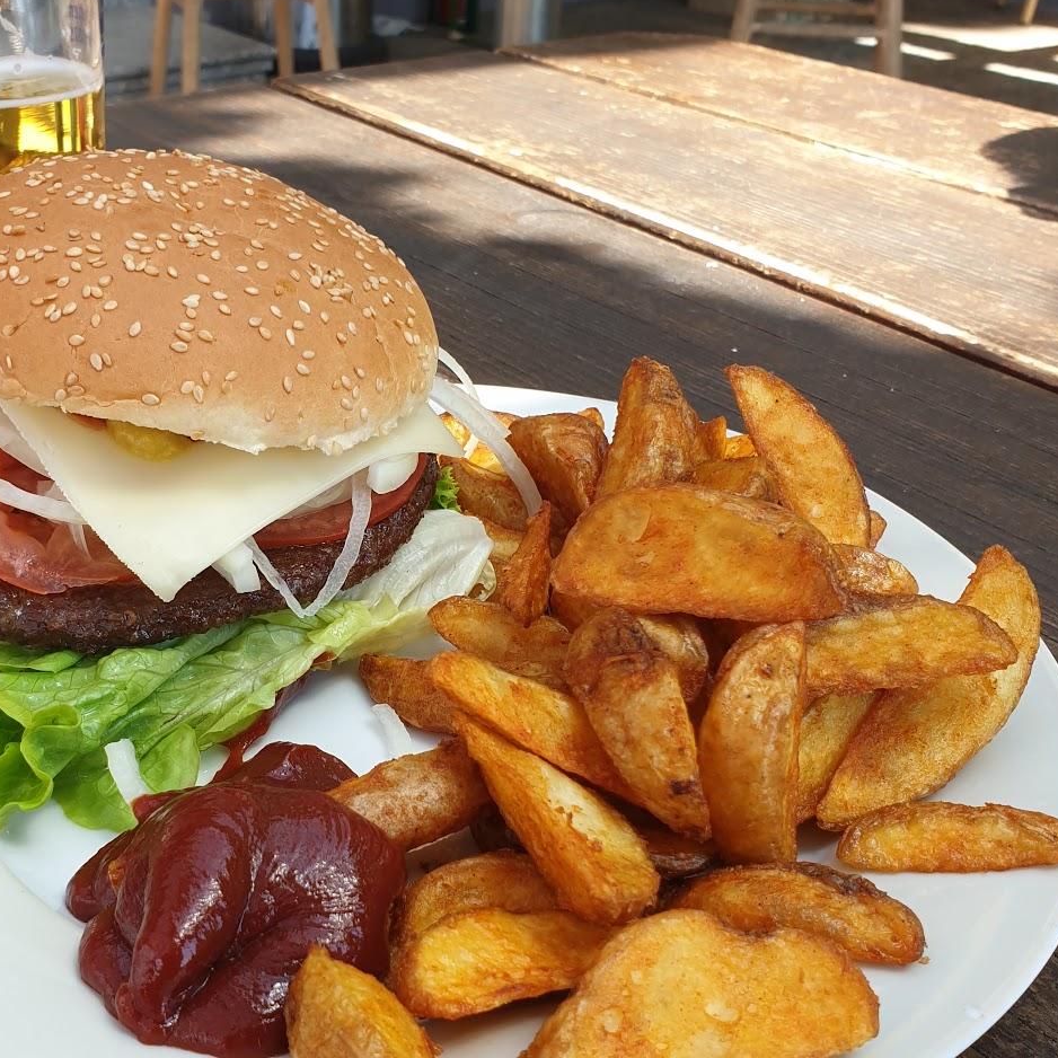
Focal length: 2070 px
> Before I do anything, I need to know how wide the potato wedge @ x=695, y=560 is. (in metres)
0.024 m
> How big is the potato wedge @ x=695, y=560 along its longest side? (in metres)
0.052 m
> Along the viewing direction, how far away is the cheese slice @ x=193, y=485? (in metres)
0.444 m
